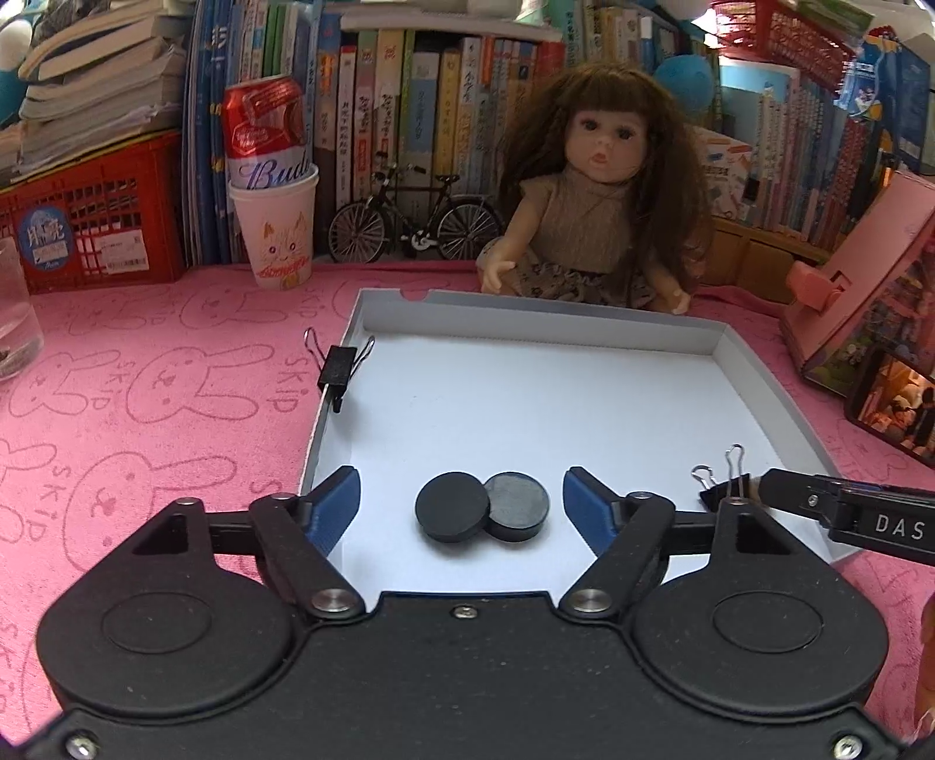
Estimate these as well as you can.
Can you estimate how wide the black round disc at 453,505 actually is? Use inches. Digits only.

1.3

